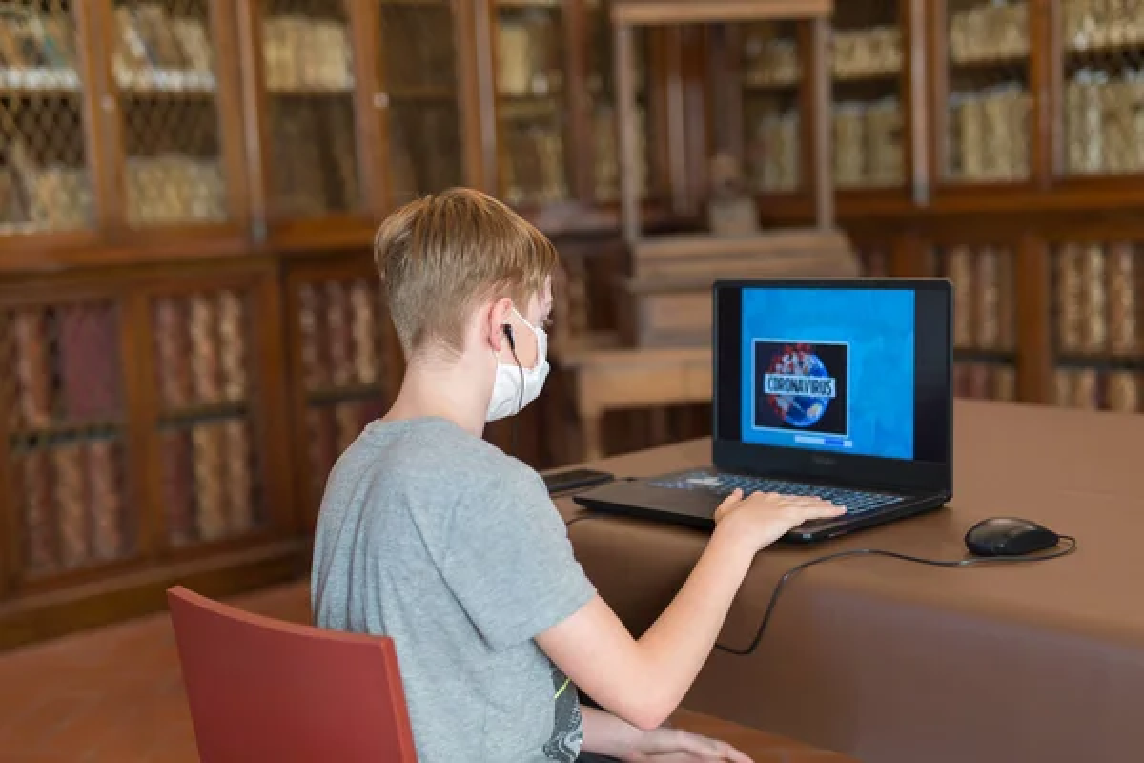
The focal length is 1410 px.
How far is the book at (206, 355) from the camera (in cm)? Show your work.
Edges: (199, 294), (207, 403)
Physical size ≈ 33.3 cm
Size in the image = √((207 − 199)² + (403 − 294)²) = 109 px
Distance = focal length × physical size ÷ size in the image = 1410 × 33.3 ÷ 109 = 430.8 cm
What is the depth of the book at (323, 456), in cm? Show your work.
Edges: (307, 407), (316, 506)
Physical size ≈ 32.4 cm
Size in the image = √((316 − 307)² + (506 − 407)²) = 99 px
Distance = focal length × physical size ÷ size in the image = 1410 × 32.4 ÷ 99 = 461.5 cm
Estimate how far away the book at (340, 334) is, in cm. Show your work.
Edges: (335, 280), (341, 387)
Physical size ≈ 35.0 cm
Size in the image = √((341 − 335)² + (387 − 280)²) = 107 px
Distance = focal length × physical size ÷ size in the image = 1410 × 35.0 ÷ 107 = 461.2 cm
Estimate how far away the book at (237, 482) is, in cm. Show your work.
Edges: (236, 418), (241, 531)
Physical size ≈ 35.3 cm
Size in the image = √((241 − 236)² + (531 − 418)²) = 113 px
Distance = focal length × physical size ÷ size in the image = 1410 × 35.3 ÷ 113 = 440.5 cm
